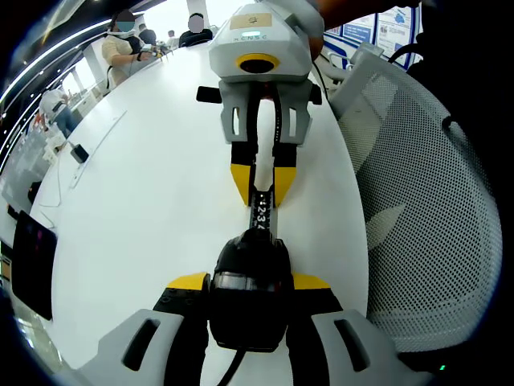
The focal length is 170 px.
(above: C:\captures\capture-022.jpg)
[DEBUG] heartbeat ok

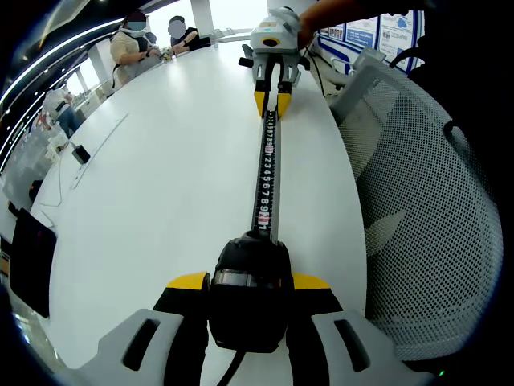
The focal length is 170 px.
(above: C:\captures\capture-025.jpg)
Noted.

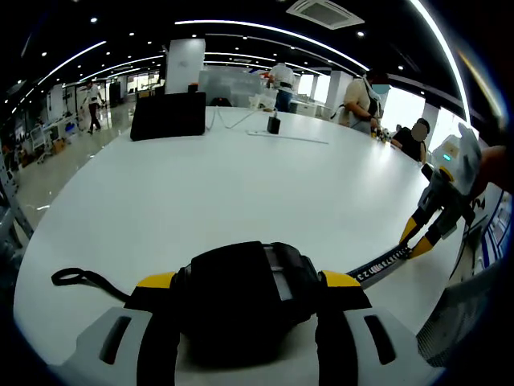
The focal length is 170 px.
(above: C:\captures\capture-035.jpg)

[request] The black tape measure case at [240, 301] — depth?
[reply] 61 mm
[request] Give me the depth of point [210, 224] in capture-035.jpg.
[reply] 202 mm
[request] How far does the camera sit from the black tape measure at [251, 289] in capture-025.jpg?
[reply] 74 mm
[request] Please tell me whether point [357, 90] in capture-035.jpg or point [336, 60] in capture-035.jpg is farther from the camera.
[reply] point [336, 60] in capture-035.jpg
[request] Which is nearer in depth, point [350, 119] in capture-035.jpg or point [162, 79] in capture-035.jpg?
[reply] point [350, 119] in capture-035.jpg
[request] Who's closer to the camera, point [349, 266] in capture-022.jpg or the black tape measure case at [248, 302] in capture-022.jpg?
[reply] the black tape measure case at [248, 302] in capture-022.jpg
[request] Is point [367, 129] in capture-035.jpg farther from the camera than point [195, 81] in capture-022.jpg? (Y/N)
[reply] Y
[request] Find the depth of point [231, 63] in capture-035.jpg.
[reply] 4824 mm
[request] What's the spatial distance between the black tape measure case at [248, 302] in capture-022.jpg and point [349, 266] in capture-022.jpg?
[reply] 134 mm
